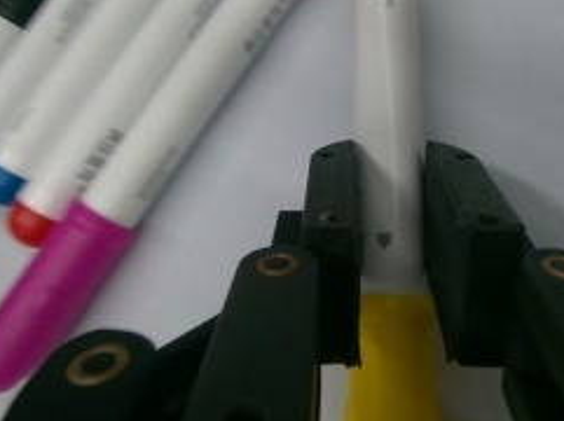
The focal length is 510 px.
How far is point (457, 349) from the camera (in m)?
0.08
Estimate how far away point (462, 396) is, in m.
0.10
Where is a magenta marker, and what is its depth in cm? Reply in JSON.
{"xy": [52, 293], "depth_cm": 11.5}
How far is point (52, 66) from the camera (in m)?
0.14
